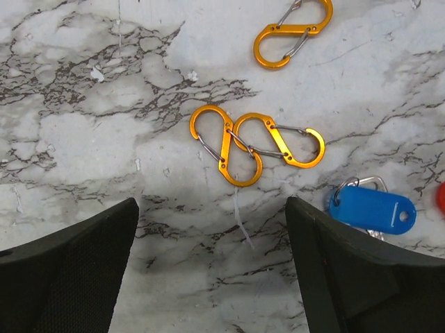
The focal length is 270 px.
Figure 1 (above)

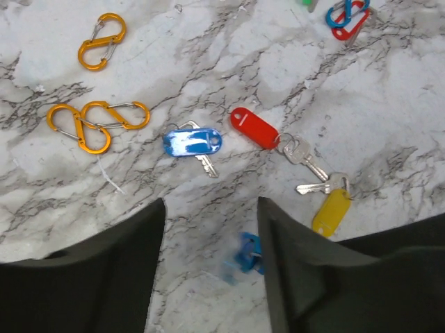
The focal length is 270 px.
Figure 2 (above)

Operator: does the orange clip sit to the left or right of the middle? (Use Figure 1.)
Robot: Right
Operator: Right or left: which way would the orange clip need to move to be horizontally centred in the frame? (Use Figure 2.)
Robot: Right
